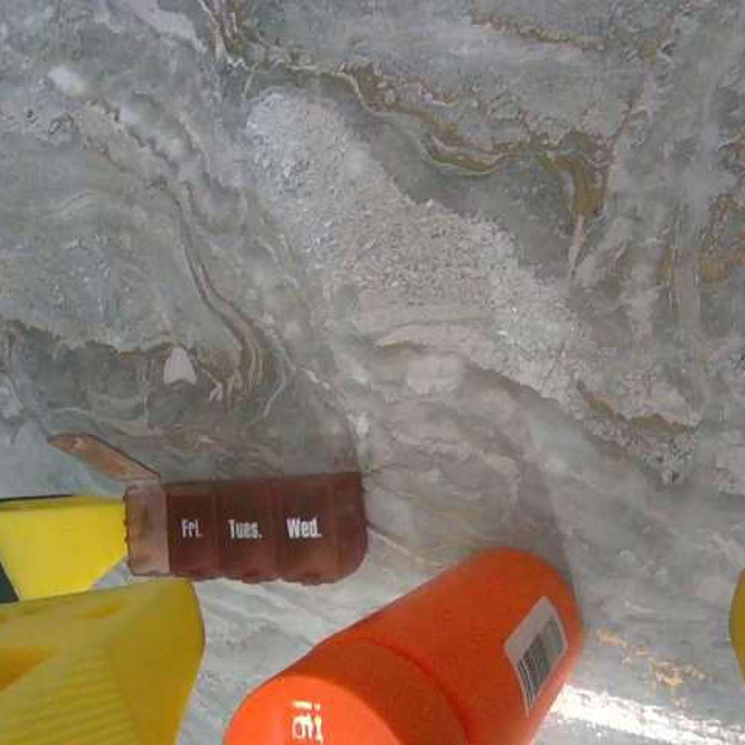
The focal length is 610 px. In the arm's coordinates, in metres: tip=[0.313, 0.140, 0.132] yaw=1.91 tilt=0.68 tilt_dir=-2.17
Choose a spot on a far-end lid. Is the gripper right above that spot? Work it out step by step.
Far-end lid: pixel (349, 694)
Going straight down, the gripper lands at: (617, 507)
Offset right in the picture: about -0.030 m
Offset up in the picture: about -0.023 m
Picture right, in the arm's axes = (cos(yaw), sin(yaw)) = (cos(1.91), sin(1.91)) = (-0.333, 0.943)
Picture up, in the arm's axes = (-sin(yaw), cos(yaw)) = (-0.943, -0.333)
Move = offset right * picture right + offset up * picture up = -0.030 * (-0.333, 0.943) + (-0.023) * (-0.943, -0.333) = (0.032, -0.021) m
Goal = tip + move = (0.313, 0.140) + (0.032, -0.021) = (0.345, 0.119) m
Distance to move = sqrt(0.032^2 + (-0.021)^2) = 0.038 m
Lined up (within 0.02 m)? 0.038 >= 0.02, so no
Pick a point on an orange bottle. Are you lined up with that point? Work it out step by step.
Orange bottle: pixel (463, 663)
Going straight down, the gripper lands at: (617, 507)
Offset right in the picture: about -0.021 m
Offset up in the picture: about -0.027 m
Picture right, in the arm's axes = (cos(yaw), sin(yaw)) = (cos(1.91), sin(1.91)) = (-0.333, 0.943)
Picture up, in the arm's axes = (-sin(yaw), cos(yaw)) = (-0.943, -0.333)
Move = offset right * picture right + offset up * picture up = -0.021 * (-0.333, 0.943) + (-0.027) * (-0.943, -0.333) = (0.032, -0.011) m
Goal = tip + move = (0.313, 0.140) + (0.032, -0.011) = (0.345, 0.129) m
Distance to move = sqrt(0.032^2 + (-0.011)^2) = 0.034 m
Lined up (within 0.02 m)? 0.034 >= 0.02, so no
